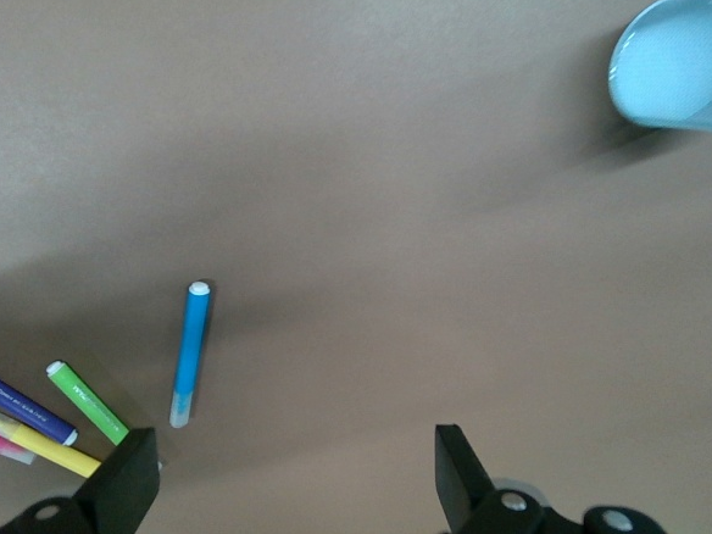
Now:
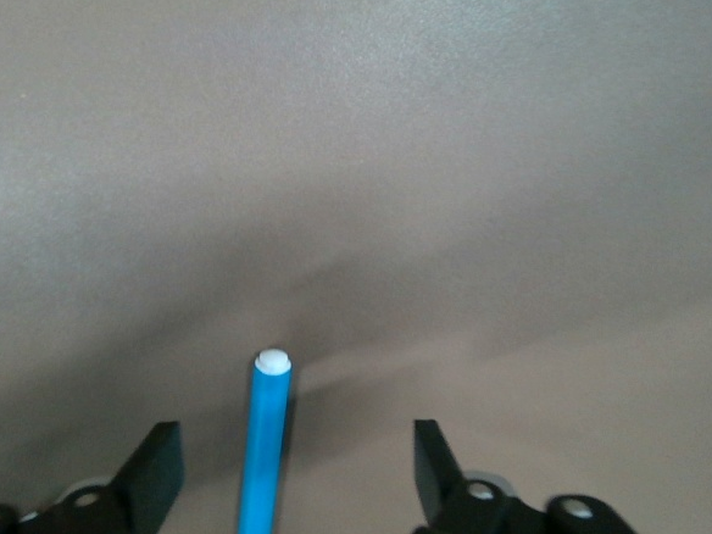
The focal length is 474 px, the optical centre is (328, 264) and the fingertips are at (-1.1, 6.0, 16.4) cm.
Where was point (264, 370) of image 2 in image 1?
[194, 293]
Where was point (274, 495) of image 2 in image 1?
[197, 366]
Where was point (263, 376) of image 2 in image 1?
[194, 296]
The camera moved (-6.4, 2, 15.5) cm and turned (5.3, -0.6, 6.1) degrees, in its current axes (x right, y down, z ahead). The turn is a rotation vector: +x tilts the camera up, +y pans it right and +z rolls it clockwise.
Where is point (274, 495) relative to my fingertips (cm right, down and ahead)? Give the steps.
Same point in image 1: (197, 366)
Lens distortion: small
Corrected for the turn = (197, 366) rotated by (-5.3, 0.6, -6.1) degrees = (213, 426)
Disparity in y = 426 − 495 = -69 px
Pixels from centre = 426 − 264 = 162 px
Depth = (focal length × move down − pixels from centre × move ahead) ÷ disparity = (474 × 2 − 162 × 15.5) ÷ (-69) = (948 − 2511) ÷ (-69) = -1563 ÷ (-69) = 22.7 cm
Right of the camera = (x − centre x) × depth ÷ focal length = (274 − 328) × 22.7 ÷ 474 = -2.6 cm
Down from the camera = (y − centre y) × depth ÷ focal length = (495 − 264) × 22.7 ÷ 474 = 11.1 cm
Offset = (right, down, depth) − fingertips = (-2.6, 11.1, 22.7) − (-1.1, 6.0, 16.4) = (-1.5, 5.1, 6.3) cm
Would the fingertips close on that exact spot? no
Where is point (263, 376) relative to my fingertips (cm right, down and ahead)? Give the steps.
Same point in image 1: (194, 296)
Lens distortion: small
Corrected for the turn = (194, 296) rotated by (-5.3, 0.6, -6.1) degrees = (204, 354)
Disparity in x = 204 − 263 = -59 px
Pixels from centre = 204 − 328 = -124 px
Depth = (focal length × move right − pixels from centre × move ahead) ÷ disparity = (474 × (-6.4) − (-124) × 15.5) ÷ (-59) = (-3033.6 − (-1922)) ÷ (-59) = -1111.6 ÷ (-59) = 18.8 cm
Right of the camera = (x − centre x) × depth ÷ focal length = (263 − 328) × 18.8 ÷ 474 = -2.6 cm
Down from the camera = (y − centre y) × depth ÷ focal length = (376 − 264) × 18.8 ÷ 474 = 4.4 cm
Offset = (right, down, depth) − fingertips = (-2.6, 4.4, 18.8) − (-1.1, 6.0, 16.4) = (-1.5, -1.6, 2.4) cm
Would the fingertips close on that exact spot? no
